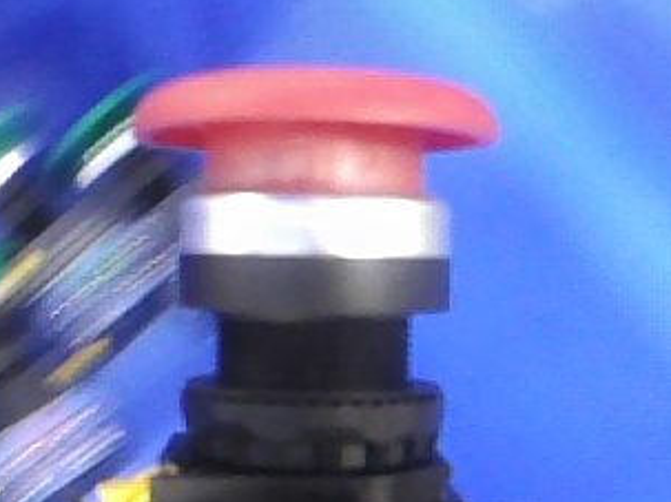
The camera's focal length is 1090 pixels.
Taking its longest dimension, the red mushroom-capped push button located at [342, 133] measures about 3.7 cm.
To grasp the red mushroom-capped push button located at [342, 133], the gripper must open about 1.2 cm.
